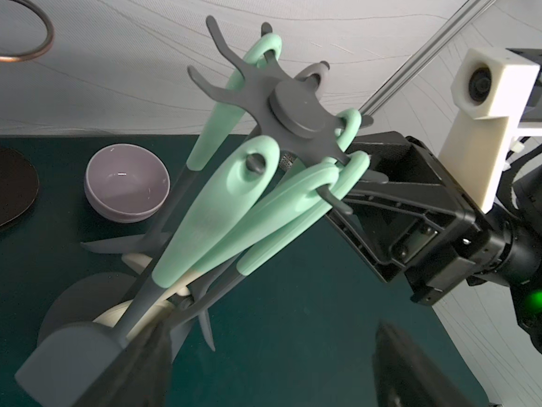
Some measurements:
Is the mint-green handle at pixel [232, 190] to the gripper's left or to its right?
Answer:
The mint-green handle at pixel [232, 190] lies to the gripper's left.
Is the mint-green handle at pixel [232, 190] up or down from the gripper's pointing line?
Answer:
In the end effector's frame, the vertical direction toward the mint-green handle at pixel [232, 190] is up.
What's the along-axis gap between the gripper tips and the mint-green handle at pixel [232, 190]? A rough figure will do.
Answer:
The approach-axis offset between the TCP and the mint-green handle at pixel [232, 190] is 4 centimetres.
